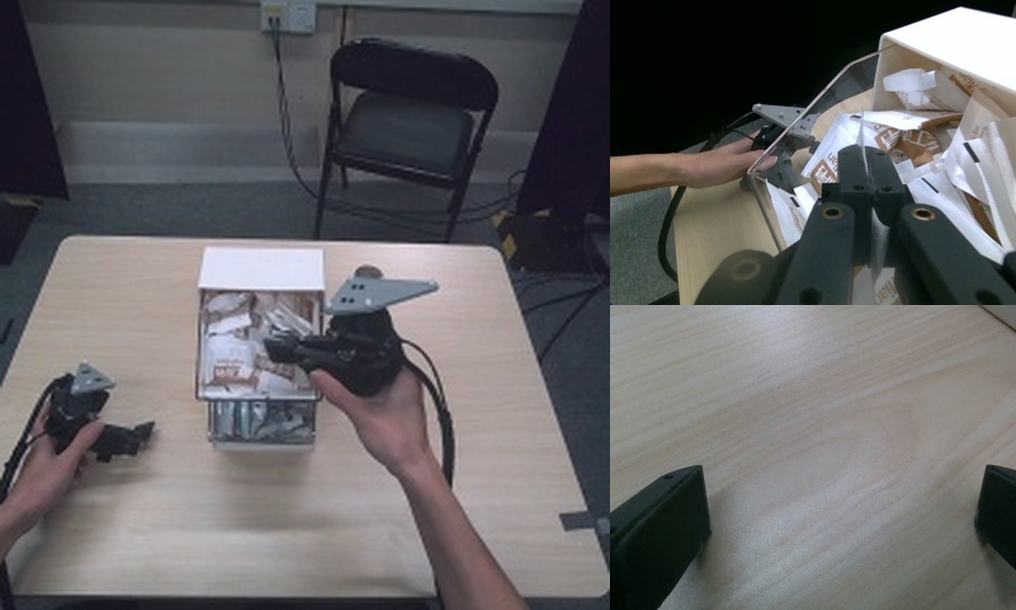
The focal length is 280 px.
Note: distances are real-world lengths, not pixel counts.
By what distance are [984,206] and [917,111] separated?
7.0 centimetres

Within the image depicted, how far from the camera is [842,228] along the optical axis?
64mm

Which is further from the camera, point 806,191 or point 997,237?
point 806,191

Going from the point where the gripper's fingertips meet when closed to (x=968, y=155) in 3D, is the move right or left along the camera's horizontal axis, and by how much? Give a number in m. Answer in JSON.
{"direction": "right", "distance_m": 0.049}

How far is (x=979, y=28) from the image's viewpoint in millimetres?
146

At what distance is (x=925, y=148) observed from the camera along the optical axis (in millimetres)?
148

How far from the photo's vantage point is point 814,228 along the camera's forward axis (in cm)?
6.5

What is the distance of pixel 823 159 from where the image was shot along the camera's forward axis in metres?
0.176

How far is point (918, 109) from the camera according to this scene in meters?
0.165

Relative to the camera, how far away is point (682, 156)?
366mm

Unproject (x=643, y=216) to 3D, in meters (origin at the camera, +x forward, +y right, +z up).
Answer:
(1.431, -0.832, -0.316)

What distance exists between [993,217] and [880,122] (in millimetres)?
75

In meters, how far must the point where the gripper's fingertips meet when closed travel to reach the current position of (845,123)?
0.066

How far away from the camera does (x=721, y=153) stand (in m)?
0.370

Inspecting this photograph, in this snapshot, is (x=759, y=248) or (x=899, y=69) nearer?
(x=899, y=69)

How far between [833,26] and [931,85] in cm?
65.7

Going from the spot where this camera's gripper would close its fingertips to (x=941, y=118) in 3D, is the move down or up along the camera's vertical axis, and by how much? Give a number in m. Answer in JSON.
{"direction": "up", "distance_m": 0.025}

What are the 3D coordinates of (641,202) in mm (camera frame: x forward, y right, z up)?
(1515, -894, -262)

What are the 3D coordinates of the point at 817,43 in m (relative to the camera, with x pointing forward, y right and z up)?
(0.726, 0.013, 0.286)

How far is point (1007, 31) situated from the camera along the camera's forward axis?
137mm

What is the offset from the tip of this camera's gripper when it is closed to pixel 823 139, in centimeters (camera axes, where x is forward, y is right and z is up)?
(7.2, -1.1, 1.5)

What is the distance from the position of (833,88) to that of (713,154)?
0.802ft

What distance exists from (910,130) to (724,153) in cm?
28.0

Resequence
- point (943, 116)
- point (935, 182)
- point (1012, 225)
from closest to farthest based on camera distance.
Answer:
point (1012, 225)
point (935, 182)
point (943, 116)

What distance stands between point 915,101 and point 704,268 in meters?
0.335

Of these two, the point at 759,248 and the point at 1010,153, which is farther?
the point at 759,248

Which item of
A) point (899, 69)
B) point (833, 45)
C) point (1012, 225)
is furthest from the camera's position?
point (833, 45)
